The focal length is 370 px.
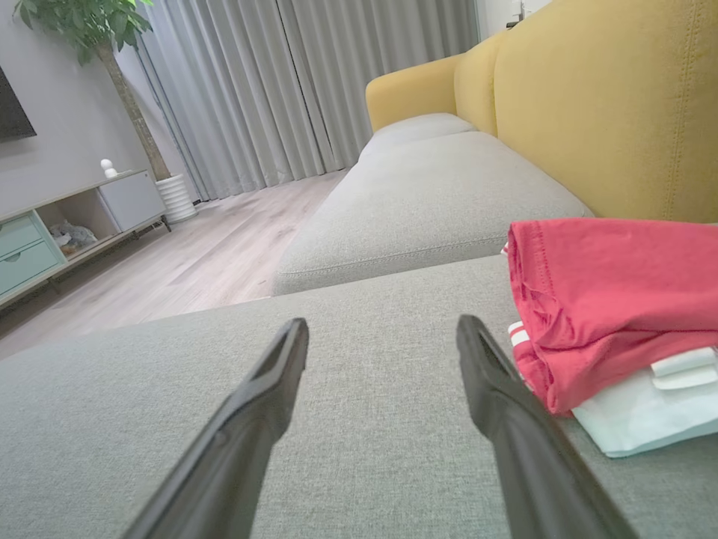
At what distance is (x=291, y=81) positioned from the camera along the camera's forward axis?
3428 millimetres

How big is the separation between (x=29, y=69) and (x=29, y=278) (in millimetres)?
1516

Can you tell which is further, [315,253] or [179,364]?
[315,253]

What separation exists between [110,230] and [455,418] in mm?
2890

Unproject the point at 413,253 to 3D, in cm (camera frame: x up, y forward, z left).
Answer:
(2.4, 56.9, -8.4)

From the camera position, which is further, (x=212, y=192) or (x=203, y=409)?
(x=212, y=192)

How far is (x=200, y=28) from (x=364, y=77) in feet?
4.844

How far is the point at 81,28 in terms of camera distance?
102.40 inches

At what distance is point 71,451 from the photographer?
263 mm

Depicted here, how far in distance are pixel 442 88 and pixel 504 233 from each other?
227.6 cm

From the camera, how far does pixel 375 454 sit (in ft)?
0.632

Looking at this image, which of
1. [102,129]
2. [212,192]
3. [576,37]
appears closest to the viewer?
[576,37]

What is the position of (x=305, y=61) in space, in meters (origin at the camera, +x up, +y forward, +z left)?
(1.801, 3.344, 0.459)

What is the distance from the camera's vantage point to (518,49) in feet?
3.442

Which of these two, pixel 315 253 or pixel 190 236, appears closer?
pixel 315 253

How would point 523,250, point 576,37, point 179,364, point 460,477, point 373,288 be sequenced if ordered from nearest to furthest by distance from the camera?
point 460,477, point 523,250, point 179,364, point 373,288, point 576,37

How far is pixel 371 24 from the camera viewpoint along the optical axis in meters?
3.174

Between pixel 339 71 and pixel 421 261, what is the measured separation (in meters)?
3.271

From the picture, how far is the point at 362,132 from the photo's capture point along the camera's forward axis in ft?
11.565

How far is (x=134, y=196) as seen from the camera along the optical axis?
2.687 metres

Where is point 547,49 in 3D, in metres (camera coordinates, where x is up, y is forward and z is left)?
(0.478, 0.804, -0.410)

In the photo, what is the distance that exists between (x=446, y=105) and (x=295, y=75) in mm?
1568

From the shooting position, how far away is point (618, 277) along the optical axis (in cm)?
19.7
